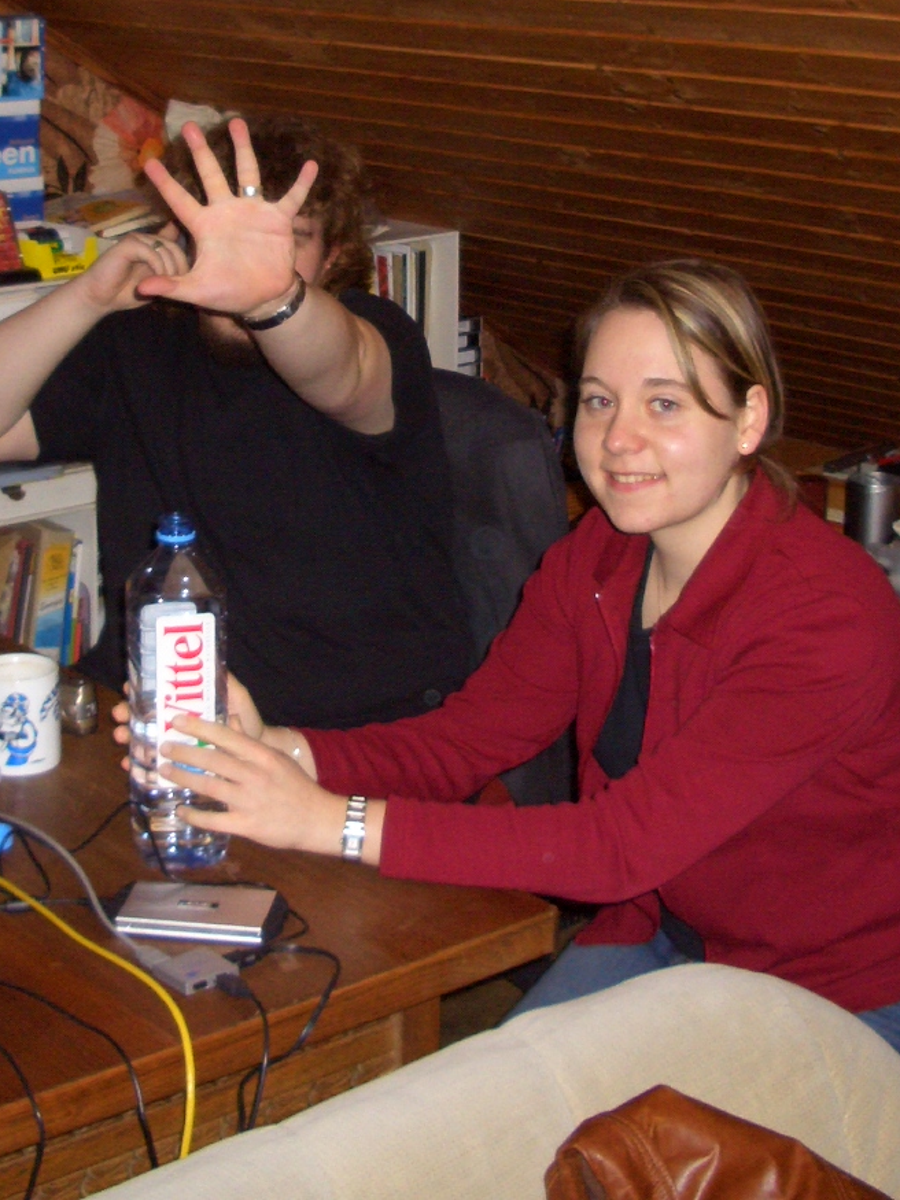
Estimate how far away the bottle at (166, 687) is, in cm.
202.8
